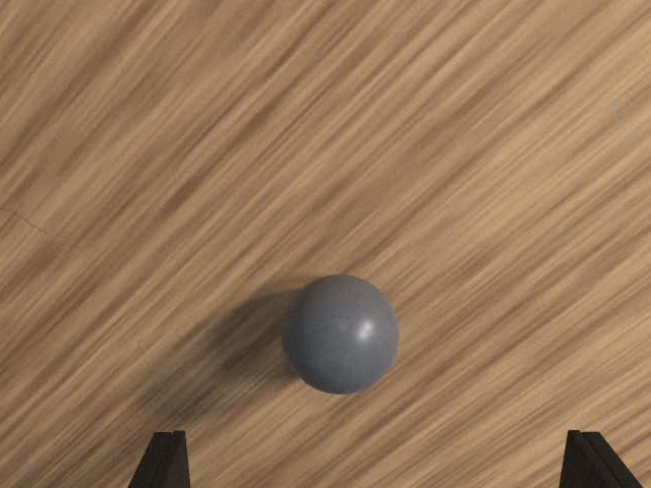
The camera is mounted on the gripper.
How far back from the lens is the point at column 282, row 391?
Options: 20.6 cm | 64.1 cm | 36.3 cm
20.6 cm
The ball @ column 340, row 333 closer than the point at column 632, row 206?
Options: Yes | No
Yes
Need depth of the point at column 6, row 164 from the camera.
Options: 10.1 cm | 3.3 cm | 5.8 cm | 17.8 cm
17.8 cm
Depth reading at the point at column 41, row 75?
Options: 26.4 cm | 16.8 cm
16.8 cm
